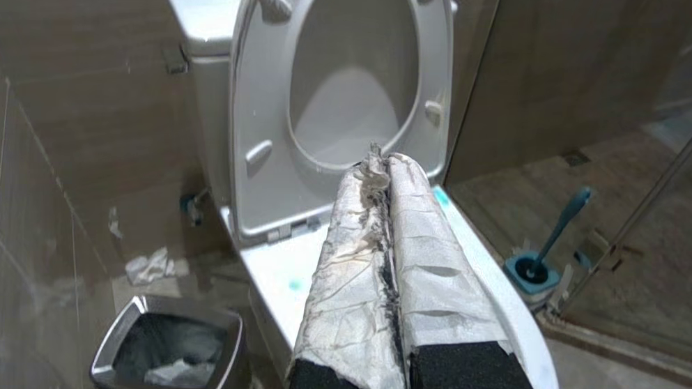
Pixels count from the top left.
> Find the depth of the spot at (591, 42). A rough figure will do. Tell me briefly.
Around 954 millimeters.
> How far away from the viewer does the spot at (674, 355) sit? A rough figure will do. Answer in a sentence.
The spot at (674, 355) sits about 1075 millimeters away.
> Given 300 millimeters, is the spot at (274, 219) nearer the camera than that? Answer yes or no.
No.
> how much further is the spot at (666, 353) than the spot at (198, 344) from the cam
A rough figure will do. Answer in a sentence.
That's about 215 millimeters.
